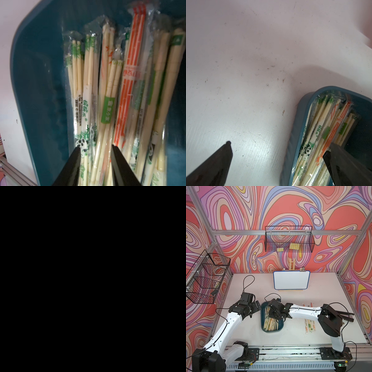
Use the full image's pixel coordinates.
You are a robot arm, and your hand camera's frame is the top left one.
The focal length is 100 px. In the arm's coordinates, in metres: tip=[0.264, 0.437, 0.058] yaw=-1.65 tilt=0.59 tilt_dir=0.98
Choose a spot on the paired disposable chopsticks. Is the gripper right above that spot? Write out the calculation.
Paired disposable chopsticks: at (114, 80)
Where the gripper would land: (111, 136)
Offset right in the picture ~ 0.003 m
Offset up in the picture ~ 0.059 m
Picture right, in the arm's axes = (cos(yaw), sin(yaw)) = (cos(-1.65), sin(-1.65)) = (-0.079, -0.997)
Picture up, in the arm's axes = (-sin(yaw), cos(yaw)) = (0.997, -0.079)
Move = offset right * picture right + offset up * picture up = 0.003 * (-0.079, -0.997) + 0.059 * (0.997, -0.079) = (0.059, -0.008) m
Goal = tip + move = (0.264, 0.437) + (0.059, -0.008) = (0.323, 0.429) m
Length of the move = sqrt(0.059**2 + (-0.008)**2) = 0.060 m
Lined up (within 0.02 m)? 0.060 >= 0.02, so no
